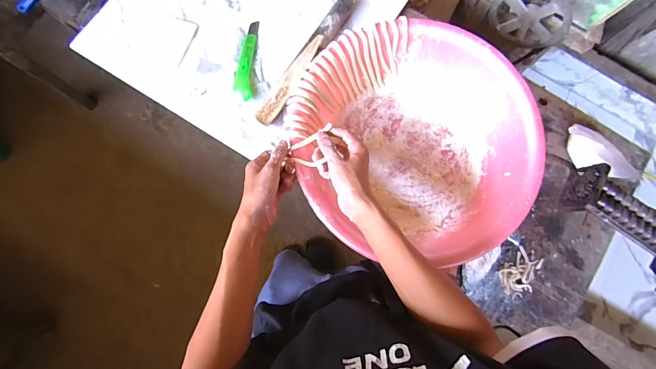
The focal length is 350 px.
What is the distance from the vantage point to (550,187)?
2.216 feet

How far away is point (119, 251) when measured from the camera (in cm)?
145.7

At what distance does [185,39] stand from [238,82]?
14.4 cm

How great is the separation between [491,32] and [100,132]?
5.174 feet

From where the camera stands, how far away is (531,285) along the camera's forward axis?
0.646m

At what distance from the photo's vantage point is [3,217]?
146.5 centimetres

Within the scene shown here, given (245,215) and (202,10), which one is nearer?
(245,215)

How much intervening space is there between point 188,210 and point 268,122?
1.012 meters

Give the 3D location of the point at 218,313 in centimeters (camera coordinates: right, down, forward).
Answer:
(-13.1, 15.5, 42.5)

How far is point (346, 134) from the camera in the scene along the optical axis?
0.539m

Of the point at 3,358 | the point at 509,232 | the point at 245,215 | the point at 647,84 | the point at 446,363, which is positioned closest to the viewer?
the point at 446,363

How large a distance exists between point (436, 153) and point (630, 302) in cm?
151.0

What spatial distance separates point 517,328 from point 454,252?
0.798 feet

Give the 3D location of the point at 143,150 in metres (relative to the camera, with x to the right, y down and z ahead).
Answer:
(-0.791, -0.148, 1.534)

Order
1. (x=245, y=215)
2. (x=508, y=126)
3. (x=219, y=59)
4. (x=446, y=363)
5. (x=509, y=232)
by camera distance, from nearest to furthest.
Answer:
(x=446, y=363)
(x=245, y=215)
(x=509, y=232)
(x=508, y=126)
(x=219, y=59)

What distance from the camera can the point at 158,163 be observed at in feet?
5.032

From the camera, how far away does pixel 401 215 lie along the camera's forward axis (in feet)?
2.155

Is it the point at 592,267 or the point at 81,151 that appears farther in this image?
the point at 81,151

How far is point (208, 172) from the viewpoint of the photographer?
5.022 feet

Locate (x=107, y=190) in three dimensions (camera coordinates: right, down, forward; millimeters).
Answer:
(-937, 27, 1533)

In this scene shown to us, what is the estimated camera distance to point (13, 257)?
1.441 metres

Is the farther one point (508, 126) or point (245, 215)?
point (508, 126)

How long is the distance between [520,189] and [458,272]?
184mm
